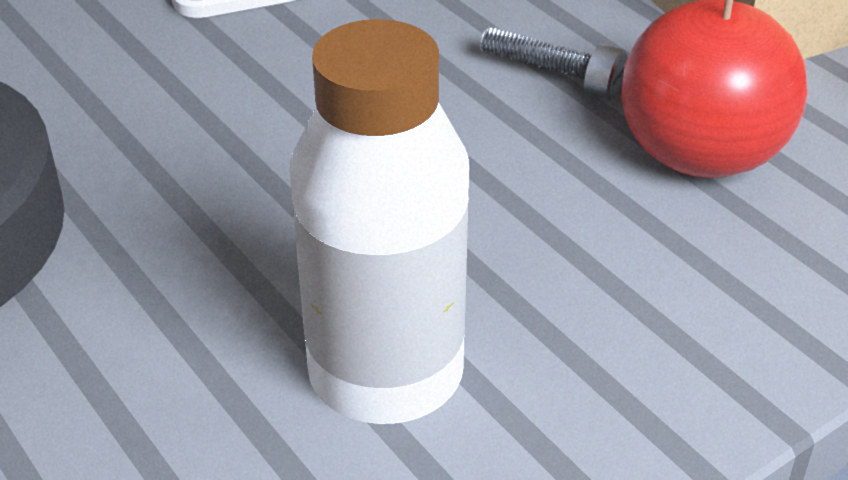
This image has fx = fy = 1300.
Q: Which one is closer up, the bottle at (381, 226) or the bolt at (568, 62)? Use a full sentence.
A: The nearer to the camera, of the bottle at (381, 226) and the bolt at (568, 62), is the bottle.
Q: point (90, 225) or point (204, 55) nearer to camera
Use a full sentence.
A: Of point (90, 225) and point (204, 55), nearest the camera position is point (90, 225).
Q: From this vantage point, how far off is point (633, 50)? Roughly is fine. Tell me briefly.
A: The photo places point (633, 50) at a depth of 428mm.
Q: please estimate depth for point (137, 4)
Roughly is fine. Use a full sentence.
A: From where the picture was taken, point (137, 4) is about 524mm away.
Q: How far from the bottle at (381, 226) is point (204, 55)? Roughly is fine. Use a full sentence.
A: A string stretched from point (204, 55) to the bottle at (381, 226) would measure 210mm.
Q: Range to point (58, 457)? Roughly is fine. Tell me briefly.
A: Looking through the camera, point (58, 457) is about 352mm away.
Q: Say how far point (418, 220) is from the bolt at (568, 62). Roughly is fine. Use a full sentence.
A: The Euclidean distance from point (418, 220) to the bolt at (568, 62) measures 178mm.
Q: Distance of point (615, 426) relative to point (137, 4)? Roughly is fine. Use a full sentence.
A: The vector from point (137, 4) to point (615, 426) has a length of 278mm.
